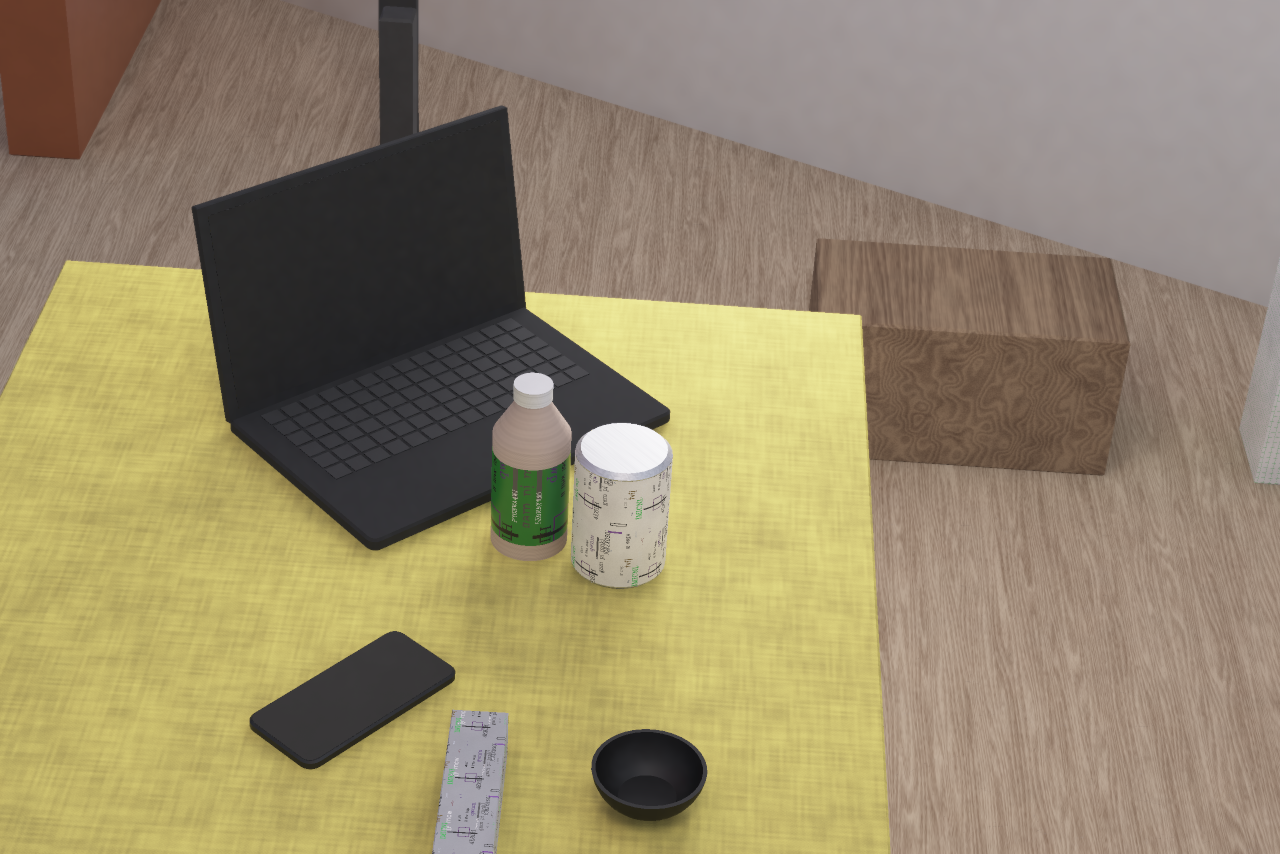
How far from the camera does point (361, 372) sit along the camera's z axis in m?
2.043

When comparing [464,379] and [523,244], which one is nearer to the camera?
[464,379]

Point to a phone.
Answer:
[351, 699]

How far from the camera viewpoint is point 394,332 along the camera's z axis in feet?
6.744

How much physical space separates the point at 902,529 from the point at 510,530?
165.1 cm

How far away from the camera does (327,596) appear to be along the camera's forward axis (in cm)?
181.0

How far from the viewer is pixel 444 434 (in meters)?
1.972

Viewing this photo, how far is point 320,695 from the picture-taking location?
1704 mm

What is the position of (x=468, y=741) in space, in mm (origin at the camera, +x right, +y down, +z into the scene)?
(-117, 215, 1627)

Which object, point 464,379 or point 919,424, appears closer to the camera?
point 464,379

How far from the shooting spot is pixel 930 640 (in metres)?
3.220

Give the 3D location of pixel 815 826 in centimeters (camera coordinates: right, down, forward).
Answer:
(12.0, 27.4, 163.2)

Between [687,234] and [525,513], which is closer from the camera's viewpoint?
[525,513]

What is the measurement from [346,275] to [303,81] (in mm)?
2572

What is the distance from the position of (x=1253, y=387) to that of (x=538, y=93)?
154.5cm

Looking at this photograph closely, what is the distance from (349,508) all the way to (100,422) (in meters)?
0.251

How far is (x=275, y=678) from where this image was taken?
68.08 inches

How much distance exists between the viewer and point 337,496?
6.217ft

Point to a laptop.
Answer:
[389,327]
